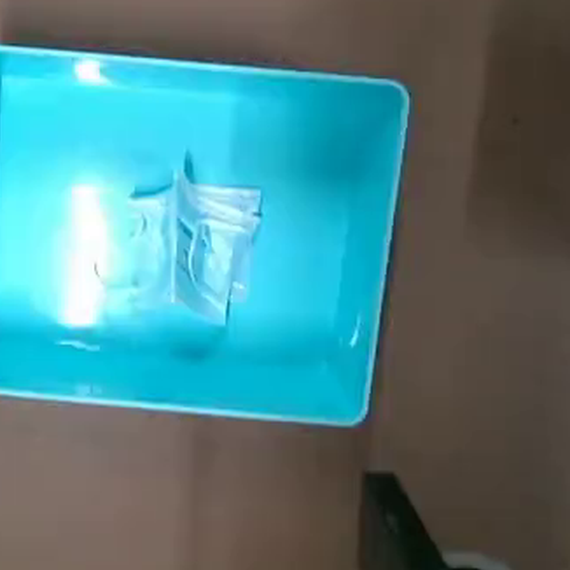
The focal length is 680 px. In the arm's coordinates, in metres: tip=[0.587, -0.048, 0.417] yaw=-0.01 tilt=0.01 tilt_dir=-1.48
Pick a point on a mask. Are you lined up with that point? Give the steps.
Mask: pixel (179, 243)
Going straight down, the gripper lands at: (198, 256)
Offset right in the image ~ -0.016 m
Offset up in the image ~ 0.010 m
Image right, in the arm's axes = (cos(yaw), sin(yaw)) = (cos(-0.01), sin(-0.01)) = (1.000, -0.010)
Image up, in the arm's axes = (-sin(yaw), cos(yaw)) = (0.010, 1.000)
Move = offset right * image right + offset up * image up = -0.016 * (1.000, -0.010) + 0.010 * (0.010, 1.000) = (-0.016, 0.010) m
New position = tip + move = (0.587, -0.048) + (-0.016, 0.010) = (0.571, -0.038) m
Length of the move = sqrt((-0.016)**2 + 0.010**2) = 0.019 m
Lined up (within 0.02 m)? 0.019 < 0.02, so yes
